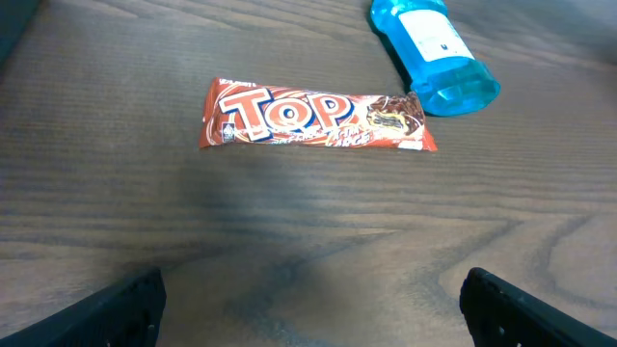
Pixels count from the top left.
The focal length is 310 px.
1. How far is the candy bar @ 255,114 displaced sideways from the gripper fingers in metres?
0.036 m to the left
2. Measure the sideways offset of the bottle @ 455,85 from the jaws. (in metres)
0.115 m to the right
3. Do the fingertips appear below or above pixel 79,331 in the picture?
Above
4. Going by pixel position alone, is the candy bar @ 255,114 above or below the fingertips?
Above
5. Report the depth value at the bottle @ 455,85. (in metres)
Around 0.247 m
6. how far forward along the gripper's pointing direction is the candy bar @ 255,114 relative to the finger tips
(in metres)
Around 0.133 m
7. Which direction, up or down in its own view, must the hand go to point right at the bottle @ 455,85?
Up
